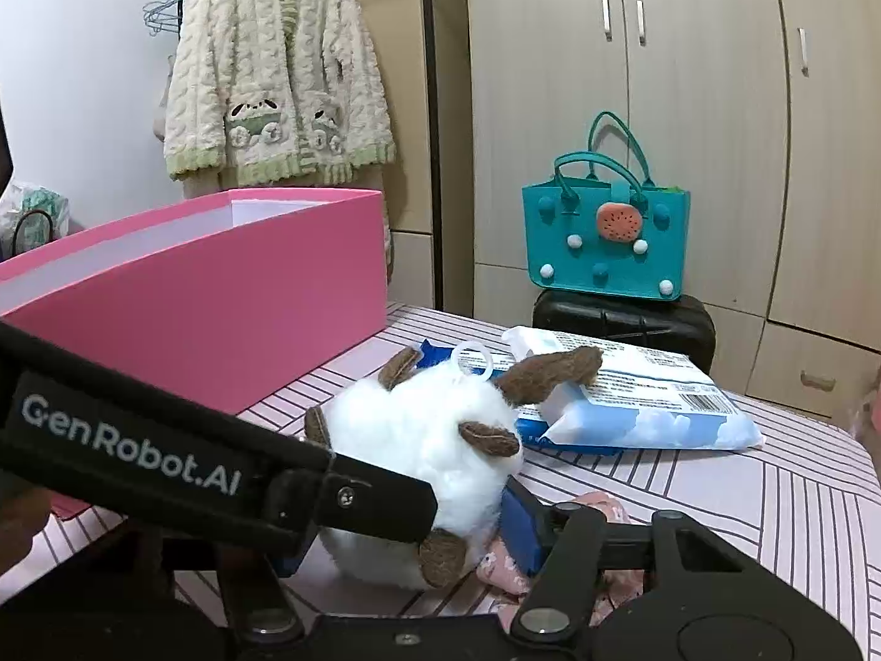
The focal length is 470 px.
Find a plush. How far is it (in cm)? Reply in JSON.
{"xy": [442, 424], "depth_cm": 13.2}
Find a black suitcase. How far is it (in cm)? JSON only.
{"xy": [681, 325], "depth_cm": 70.5}
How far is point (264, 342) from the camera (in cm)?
26.8
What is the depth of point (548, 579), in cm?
6.9
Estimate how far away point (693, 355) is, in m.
0.700
